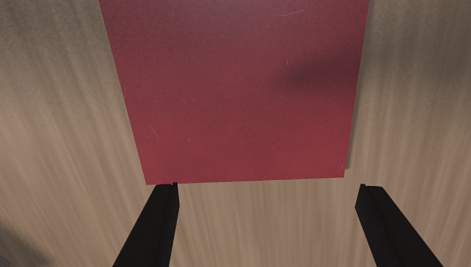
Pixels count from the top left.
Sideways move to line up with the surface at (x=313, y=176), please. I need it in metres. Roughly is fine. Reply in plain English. To be in line with the surface at (x=313, y=176), the fingertips should slide 0.03 m to the right.
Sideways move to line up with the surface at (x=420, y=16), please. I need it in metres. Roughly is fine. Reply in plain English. To be in line with the surface at (x=420, y=16), the fingertips should slide 0.06 m to the right.
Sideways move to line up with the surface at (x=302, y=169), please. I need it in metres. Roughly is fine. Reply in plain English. To be in line with the surface at (x=302, y=169), the fingertips should slide 0.02 m to the right.
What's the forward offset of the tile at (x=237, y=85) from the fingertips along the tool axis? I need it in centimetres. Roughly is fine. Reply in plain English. The fingertips would draw level with the tile at (x=237, y=85) after a forward move of 6 cm.
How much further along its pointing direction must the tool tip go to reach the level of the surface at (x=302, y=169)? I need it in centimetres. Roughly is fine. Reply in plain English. Only counting the approach direction, the surface at (x=302, y=169) is forward of the fingertip plane by 6 cm.
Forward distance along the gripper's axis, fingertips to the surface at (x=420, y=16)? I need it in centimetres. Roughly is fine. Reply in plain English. To be level with the surface at (x=420, y=16), the gripper must still advance 7 cm.
